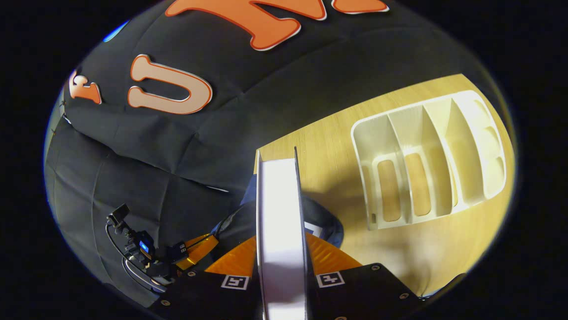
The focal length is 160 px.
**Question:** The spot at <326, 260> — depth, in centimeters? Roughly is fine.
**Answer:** I'd say 9 cm.

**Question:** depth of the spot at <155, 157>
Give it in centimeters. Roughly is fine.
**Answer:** The camera is 55 cm from the spot at <155, 157>.

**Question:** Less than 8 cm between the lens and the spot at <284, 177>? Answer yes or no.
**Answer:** No

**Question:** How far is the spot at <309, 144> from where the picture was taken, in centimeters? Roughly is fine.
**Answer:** About 60 cm from the camera.

